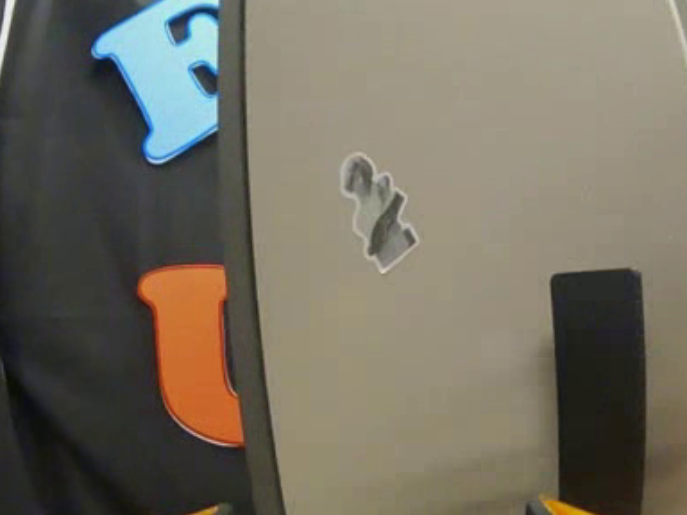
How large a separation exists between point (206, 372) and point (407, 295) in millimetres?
619

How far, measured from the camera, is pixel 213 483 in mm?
793

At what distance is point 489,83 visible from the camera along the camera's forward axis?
22.7 cm

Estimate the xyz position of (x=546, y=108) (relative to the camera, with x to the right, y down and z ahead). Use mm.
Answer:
(81, -69, 212)

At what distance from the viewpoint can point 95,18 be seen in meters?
0.84

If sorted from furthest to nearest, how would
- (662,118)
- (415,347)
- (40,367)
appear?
(40,367)
(415,347)
(662,118)

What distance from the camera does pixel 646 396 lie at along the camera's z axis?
188mm

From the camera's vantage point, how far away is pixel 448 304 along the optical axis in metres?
0.24

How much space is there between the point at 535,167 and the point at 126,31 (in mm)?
851

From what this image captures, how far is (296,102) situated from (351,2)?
68mm

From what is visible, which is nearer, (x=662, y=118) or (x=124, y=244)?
(x=662, y=118)

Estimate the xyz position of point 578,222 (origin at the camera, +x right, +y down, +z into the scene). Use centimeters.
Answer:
(9.0, -1.5, 20.6)

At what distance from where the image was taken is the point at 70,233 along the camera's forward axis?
0.81 m

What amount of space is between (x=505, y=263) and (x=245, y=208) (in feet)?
0.51

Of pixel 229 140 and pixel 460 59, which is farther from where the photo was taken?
pixel 229 140

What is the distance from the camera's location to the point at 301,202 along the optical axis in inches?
11.60

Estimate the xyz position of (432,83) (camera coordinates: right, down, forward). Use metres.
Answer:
(0.039, -0.090, 0.245)

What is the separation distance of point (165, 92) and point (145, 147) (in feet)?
0.34

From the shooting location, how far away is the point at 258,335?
1.035ft

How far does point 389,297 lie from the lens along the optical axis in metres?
0.26

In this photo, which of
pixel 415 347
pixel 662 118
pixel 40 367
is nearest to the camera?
pixel 662 118

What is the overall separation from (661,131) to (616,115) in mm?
19

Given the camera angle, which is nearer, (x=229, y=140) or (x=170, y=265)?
(x=229, y=140)
